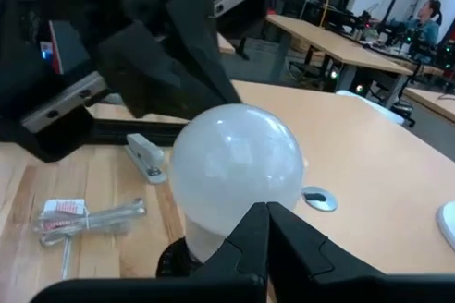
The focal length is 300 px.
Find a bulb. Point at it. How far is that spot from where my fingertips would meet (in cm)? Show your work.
Where the fingertips would meet: at (274, 215), depth ~ 10.9 cm
Bulb: at (235, 163), depth ~ 13.0 cm
Forward = object depth - fingertip depth = 13.0 - 10.9 = 2.1 cm
Right of the fingertips ~ -1.5 cm
Down from the fingertips ~ -1.9 cm
Distance = sqrt(forward**2 + right**2 + down**2) = sqrt(2.1**2 + (-1.5)**2 + (-1.9)**2) = 3.2 cm
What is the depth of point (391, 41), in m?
3.009
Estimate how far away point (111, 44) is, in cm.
14.7
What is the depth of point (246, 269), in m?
0.061
